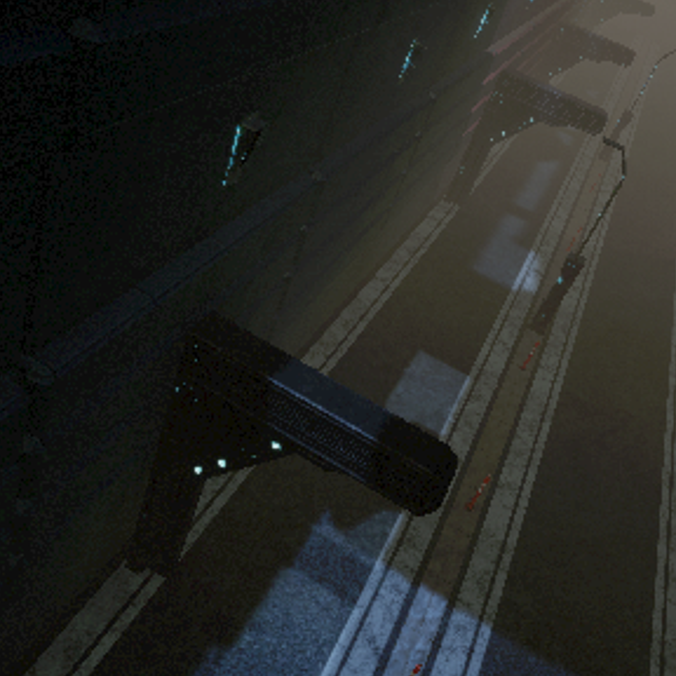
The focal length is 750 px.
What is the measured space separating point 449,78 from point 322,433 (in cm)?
1132

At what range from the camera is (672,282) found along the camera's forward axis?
26958mm

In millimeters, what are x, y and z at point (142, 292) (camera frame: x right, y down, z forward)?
(-2090, -518, 7922)

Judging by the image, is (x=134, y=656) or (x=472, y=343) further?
(x=472, y=343)

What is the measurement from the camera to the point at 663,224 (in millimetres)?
31199

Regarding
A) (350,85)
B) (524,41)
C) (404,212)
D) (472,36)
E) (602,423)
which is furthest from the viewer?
(524,41)

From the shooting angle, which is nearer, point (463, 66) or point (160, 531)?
point (160, 531)

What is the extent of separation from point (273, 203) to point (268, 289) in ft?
5.86

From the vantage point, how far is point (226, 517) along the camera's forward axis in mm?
13453

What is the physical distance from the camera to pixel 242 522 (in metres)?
13.5

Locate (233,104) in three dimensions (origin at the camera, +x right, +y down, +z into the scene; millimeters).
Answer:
(-1093, -2454, 7605)

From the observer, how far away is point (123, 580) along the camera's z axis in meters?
12.0

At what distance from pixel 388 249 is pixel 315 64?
1310 cm

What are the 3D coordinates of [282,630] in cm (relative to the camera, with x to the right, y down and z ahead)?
(-88, 452, 1224)

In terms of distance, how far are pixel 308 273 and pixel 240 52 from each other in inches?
274

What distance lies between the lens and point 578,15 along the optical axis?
41159 mm

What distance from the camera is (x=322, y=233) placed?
12.9 metres

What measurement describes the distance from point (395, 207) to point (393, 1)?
27.9 feet

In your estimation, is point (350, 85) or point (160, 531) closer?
point (350, 85)

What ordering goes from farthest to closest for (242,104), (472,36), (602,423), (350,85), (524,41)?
1. (524,41)
2. (602,423)
3. (472,36)
4. (350,85)
5. (242,104)

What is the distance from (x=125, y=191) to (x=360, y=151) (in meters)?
6.74

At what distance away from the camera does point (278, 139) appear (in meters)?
9.28

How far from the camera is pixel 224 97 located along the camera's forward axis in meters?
7.33
